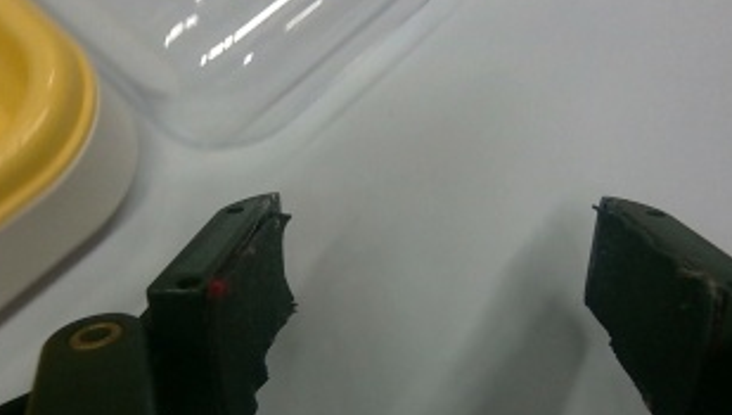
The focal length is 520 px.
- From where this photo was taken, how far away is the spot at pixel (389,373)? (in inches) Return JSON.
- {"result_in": 5.0}
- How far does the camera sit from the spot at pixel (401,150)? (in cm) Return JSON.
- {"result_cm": 15.2}
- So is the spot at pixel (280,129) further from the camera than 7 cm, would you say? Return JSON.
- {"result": true}
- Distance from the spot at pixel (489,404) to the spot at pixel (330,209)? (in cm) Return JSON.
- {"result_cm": 6.6}
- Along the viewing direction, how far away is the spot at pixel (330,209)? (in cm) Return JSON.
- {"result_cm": 14.6}
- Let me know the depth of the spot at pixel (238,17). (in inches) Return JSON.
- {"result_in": 6.7}
